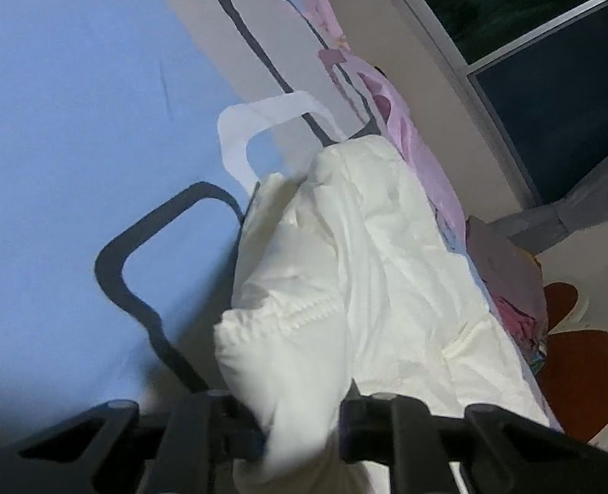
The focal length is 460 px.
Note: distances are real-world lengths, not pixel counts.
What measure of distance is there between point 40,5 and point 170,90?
0.301ft

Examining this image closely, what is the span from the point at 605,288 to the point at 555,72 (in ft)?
3.568

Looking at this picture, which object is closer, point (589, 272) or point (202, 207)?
point (202, 207)

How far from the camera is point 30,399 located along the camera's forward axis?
11.0cm

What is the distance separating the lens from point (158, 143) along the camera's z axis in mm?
214

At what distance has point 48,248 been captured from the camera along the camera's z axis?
0.140m

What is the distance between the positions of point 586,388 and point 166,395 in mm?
1831

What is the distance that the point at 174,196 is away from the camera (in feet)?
0.679

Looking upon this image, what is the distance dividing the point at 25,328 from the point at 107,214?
6.2 cm

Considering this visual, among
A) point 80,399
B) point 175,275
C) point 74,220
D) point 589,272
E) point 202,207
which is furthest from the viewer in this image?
point 589,272

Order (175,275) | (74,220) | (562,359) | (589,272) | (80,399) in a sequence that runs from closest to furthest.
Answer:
(80,399)
(74,220)
(175,275)
(562,359)
(589,272)

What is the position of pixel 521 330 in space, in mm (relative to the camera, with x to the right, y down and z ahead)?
(837, 315, 1580)

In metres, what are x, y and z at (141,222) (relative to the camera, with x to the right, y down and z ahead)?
(-0.068, -0.011, 0.181)

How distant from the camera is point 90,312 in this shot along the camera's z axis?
143 mm

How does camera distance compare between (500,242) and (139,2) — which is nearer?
(139,2)

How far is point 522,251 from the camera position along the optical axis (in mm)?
1959

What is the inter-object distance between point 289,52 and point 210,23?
0.141 m

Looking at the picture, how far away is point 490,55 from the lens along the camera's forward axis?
179.3cm

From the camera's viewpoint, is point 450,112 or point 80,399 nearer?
point 80,399

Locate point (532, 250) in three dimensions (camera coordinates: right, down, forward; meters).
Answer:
(1.147, 0.008, 2.074)

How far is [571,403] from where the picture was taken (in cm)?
146.8

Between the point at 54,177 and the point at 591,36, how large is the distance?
2260 mm

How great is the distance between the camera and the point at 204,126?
0.836 feet
